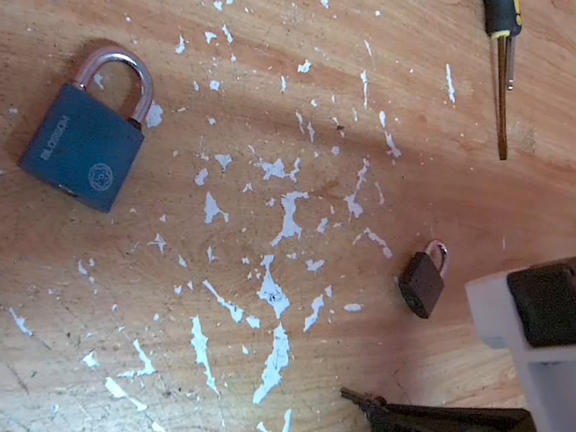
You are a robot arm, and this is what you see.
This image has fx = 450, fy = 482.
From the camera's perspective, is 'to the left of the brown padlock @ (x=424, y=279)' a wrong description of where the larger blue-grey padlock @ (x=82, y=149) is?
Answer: no
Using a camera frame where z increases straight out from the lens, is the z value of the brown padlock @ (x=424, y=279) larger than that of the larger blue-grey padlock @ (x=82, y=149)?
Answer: yes
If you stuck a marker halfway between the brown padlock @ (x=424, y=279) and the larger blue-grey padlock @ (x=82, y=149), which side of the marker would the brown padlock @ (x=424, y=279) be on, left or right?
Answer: right
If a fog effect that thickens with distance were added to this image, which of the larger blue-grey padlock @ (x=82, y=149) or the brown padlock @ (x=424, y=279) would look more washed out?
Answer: the brown padlock
